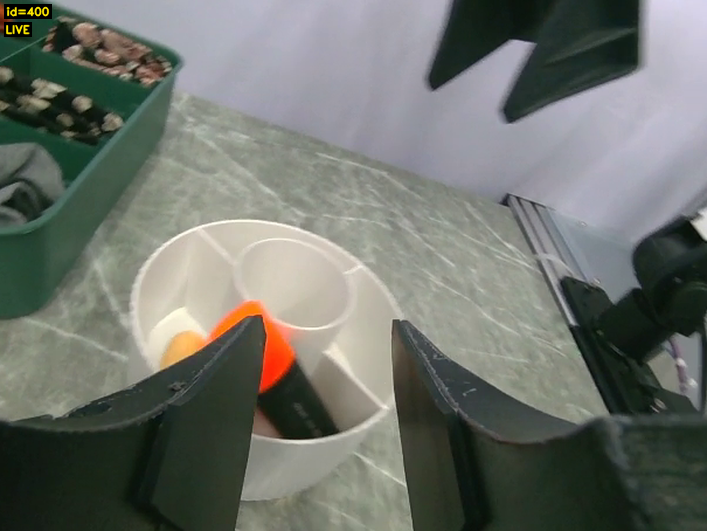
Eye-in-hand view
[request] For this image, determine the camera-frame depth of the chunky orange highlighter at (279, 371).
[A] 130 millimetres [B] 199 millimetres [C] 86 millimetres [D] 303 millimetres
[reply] B
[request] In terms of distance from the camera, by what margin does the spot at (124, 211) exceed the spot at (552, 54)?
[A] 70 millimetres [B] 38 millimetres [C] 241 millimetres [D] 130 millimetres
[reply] D
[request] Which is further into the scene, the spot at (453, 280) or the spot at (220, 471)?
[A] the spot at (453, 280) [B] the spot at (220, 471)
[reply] A
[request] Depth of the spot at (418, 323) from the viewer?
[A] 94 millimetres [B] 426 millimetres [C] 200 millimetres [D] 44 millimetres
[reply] B
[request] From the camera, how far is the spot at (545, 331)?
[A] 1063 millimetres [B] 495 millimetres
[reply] B
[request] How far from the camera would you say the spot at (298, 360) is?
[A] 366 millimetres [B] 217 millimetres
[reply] B
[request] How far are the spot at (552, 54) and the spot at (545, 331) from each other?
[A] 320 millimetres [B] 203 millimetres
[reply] A
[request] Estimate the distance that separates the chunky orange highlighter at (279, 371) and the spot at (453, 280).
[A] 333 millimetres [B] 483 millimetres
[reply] A
